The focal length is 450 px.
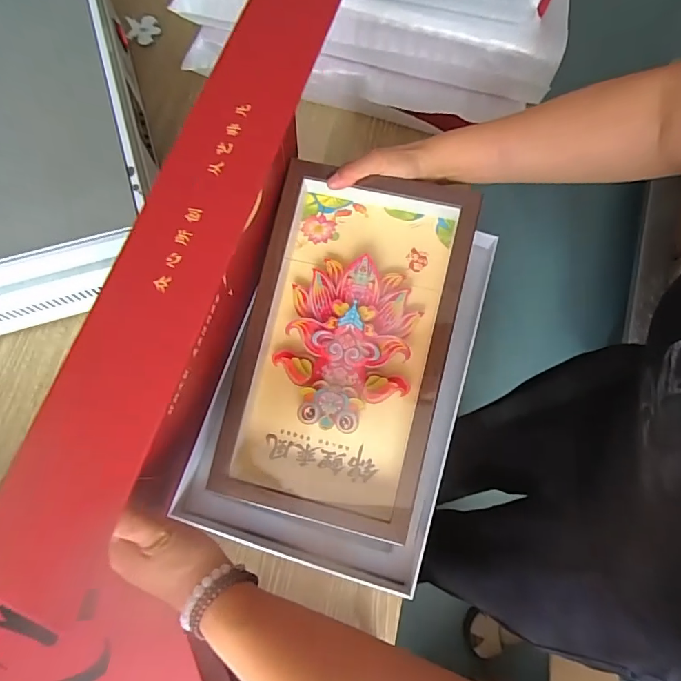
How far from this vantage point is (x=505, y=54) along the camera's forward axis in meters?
0.516

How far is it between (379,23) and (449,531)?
0.636m

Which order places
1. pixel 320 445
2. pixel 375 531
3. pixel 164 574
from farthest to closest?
pixel 320 445, pixel 375 531, pixel 164 574

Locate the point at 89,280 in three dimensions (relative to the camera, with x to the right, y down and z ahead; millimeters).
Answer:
(-273, -65, 488)

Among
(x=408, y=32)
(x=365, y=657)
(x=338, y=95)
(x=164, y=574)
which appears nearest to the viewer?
(x=365, y=657)

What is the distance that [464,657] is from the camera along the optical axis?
1091mm

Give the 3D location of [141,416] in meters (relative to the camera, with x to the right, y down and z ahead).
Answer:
(-0.089, 0.034, 0.201)

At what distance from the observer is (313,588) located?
1.635 feet

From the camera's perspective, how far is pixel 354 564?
45.7cm

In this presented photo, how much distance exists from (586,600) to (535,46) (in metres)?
0.572

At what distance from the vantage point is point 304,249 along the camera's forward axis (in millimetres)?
497

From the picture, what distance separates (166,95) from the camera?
25.41 inches

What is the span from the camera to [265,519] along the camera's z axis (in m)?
0.459

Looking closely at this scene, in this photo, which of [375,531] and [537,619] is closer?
[375,531]

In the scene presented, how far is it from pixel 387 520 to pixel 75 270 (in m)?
0.404

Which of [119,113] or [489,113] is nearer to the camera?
[119,113]

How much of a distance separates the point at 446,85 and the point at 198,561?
1.954 ft

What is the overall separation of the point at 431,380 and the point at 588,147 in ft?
0.823

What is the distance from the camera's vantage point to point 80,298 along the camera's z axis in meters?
0.512

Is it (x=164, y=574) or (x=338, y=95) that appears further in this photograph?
(x=338, y=95)

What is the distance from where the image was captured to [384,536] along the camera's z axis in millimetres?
426

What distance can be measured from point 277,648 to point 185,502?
0.721 ft

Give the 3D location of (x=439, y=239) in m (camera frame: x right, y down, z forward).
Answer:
(0.107, -0.109, 0.485)
